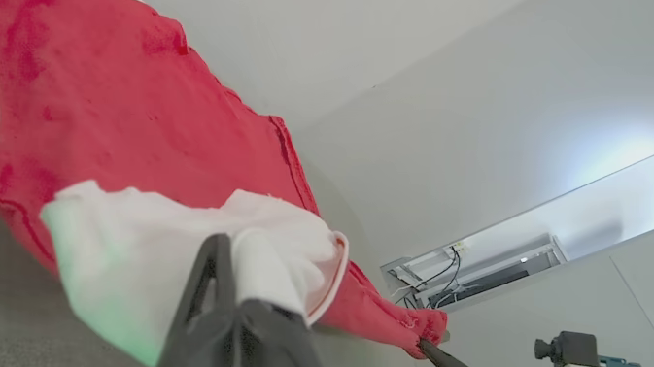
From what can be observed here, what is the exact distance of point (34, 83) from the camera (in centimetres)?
19.2

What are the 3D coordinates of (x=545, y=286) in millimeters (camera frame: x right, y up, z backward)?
(618, -296, -1521)

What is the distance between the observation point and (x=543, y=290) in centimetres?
152.1

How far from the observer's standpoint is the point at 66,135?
18.5 centimetres

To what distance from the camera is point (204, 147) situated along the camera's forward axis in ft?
1.088

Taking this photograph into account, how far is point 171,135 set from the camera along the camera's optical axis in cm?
29.7

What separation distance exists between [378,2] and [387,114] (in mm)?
242

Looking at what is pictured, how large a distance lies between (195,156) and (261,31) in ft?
1.328

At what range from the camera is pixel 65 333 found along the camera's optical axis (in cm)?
18.0

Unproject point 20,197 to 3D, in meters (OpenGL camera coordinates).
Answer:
(-0.112, -0.005, -0.161)

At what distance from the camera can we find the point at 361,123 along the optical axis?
2.930ft

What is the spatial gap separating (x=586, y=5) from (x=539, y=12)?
7.6 cm

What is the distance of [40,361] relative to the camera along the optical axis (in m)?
0.167

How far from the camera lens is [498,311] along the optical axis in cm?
154.9

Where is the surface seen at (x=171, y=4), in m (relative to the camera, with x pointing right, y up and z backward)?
(-0.198, 0.231, -0.589)

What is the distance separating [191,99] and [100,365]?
207 millimetres
